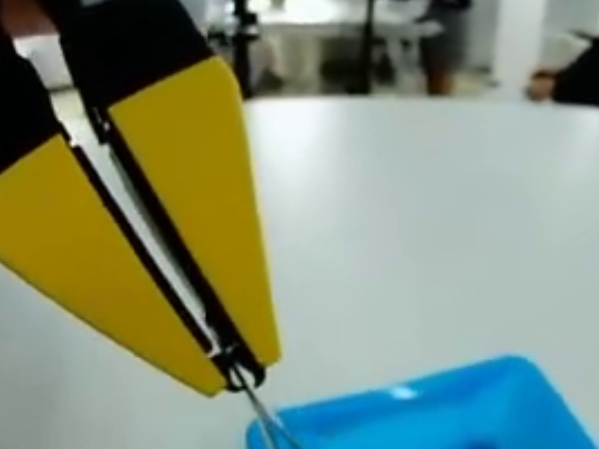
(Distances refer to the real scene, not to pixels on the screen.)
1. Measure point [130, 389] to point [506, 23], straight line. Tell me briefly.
The distance from point [130, 389] to point [506, 23] is 3.958 m.
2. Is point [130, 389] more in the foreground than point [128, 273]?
No.
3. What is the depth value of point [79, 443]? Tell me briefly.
In camera coordinates, point [79, 443] has a depth of 0.198 m.
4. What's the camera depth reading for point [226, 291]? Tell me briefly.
Measured from the camera, point [226, 291] is 0.069 m away.
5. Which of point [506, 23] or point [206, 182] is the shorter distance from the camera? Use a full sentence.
In the comparison between point [506, 23] and point [206, 182], the closer to the camera is point [206, 182].
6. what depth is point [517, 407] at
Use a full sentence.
From the viewpoint of this photo, point [517, 407] is 0.177 m away.
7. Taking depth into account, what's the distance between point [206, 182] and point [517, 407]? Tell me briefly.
The straight-line distance between point [206, 182] and point [517, 407] is 0.174 m.
